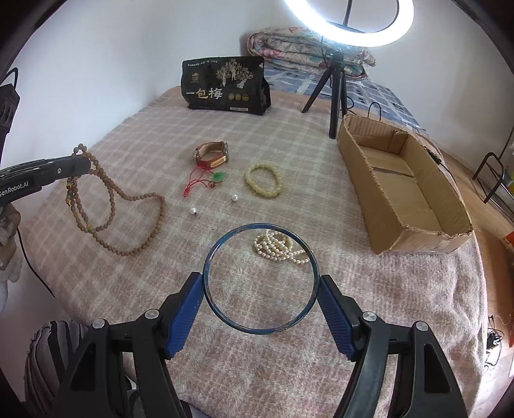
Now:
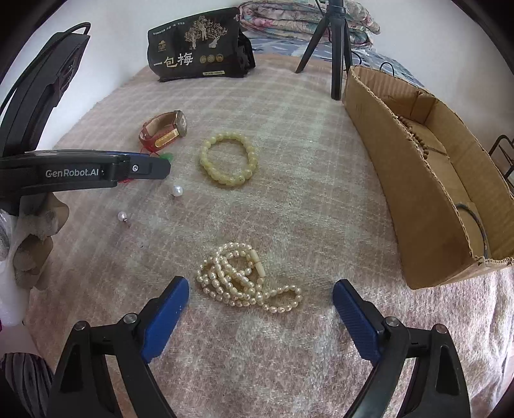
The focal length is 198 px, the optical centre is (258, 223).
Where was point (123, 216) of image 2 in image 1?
[194, 211]
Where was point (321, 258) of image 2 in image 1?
[322, 236]
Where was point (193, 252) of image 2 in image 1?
[249, 232]
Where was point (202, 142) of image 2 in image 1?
[245, 168]
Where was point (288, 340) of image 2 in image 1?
[307, 278]
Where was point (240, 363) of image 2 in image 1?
[281, 292]
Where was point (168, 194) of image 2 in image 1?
[228, 199]
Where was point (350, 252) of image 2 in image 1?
[338, 235]
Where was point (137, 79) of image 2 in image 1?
[165, 101]
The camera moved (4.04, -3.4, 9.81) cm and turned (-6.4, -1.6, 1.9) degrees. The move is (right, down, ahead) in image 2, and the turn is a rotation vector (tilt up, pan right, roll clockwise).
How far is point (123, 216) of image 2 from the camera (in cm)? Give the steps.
In image 1: (194, 211)
Lens distortion: too large to triangulate
Depth ≈ 13.8 cm
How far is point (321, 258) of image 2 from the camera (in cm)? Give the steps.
In image 1: (322, 236)
Lens distortion: small
Corrected for the turn = (322, 236) rotated by (6.4, 1.6, -1.9) degrees = (328, 212)
Parallax in y = 212 − 258 = -46 px
Pixels from centre = 212 − 223 = -11 px
Depth = (focal length × move down − pixels from centre × move ahead) / parallax = (198 × (-3.4) − (-11) × 9.81) / (-46) = (-673.2 − (-107.91)) / (-46) = -565.29 / (-46) = 12.3 cm
